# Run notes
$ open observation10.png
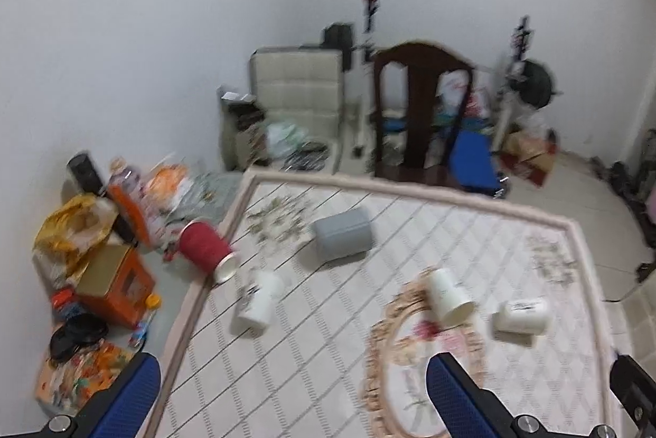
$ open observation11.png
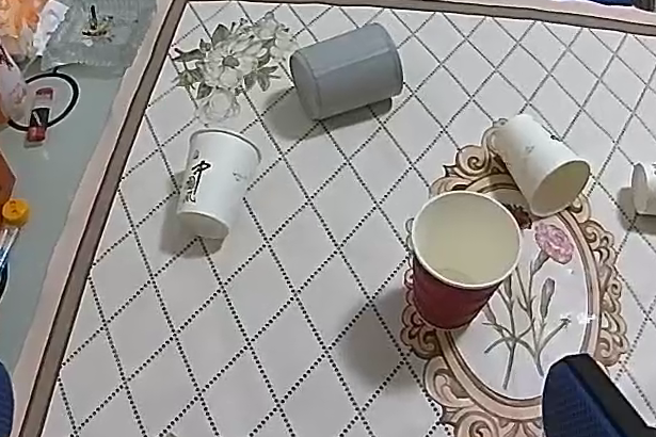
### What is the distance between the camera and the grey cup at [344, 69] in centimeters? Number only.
66.3

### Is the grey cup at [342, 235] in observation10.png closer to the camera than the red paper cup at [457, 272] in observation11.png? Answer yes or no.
No.

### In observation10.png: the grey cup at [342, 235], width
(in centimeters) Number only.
10.7

